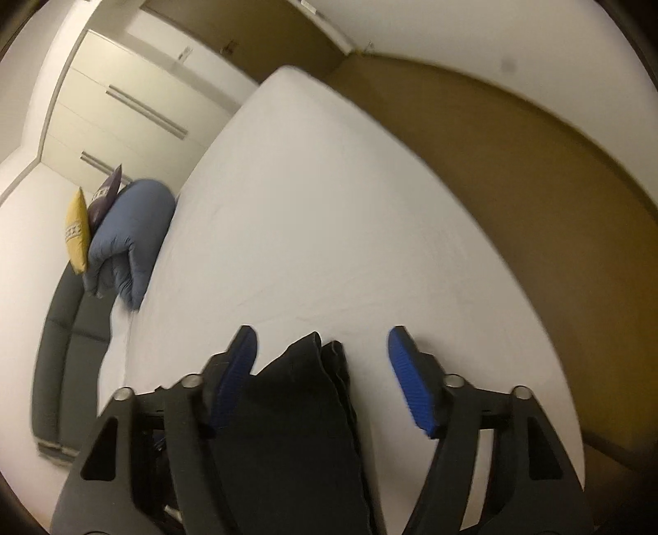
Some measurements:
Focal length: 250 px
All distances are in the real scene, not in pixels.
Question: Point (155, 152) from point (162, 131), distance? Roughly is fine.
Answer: 0.3 metres.

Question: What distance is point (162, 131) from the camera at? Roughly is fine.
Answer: 2.2 metres.

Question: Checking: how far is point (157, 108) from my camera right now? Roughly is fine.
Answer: 2.0 metres.

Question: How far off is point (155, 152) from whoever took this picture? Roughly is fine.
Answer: 2.3 metres.

